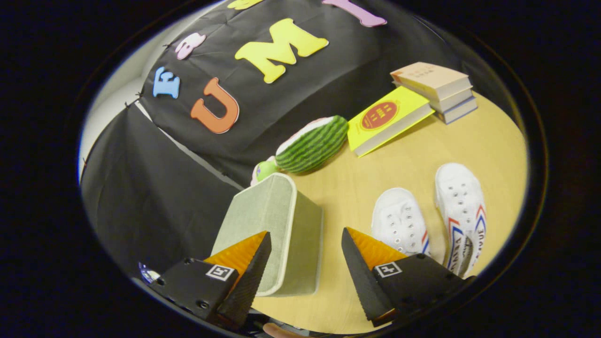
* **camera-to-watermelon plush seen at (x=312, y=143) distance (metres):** 0.446
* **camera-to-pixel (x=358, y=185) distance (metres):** 0.350
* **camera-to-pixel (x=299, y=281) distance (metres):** 0.191
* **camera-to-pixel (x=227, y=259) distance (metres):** 0.079
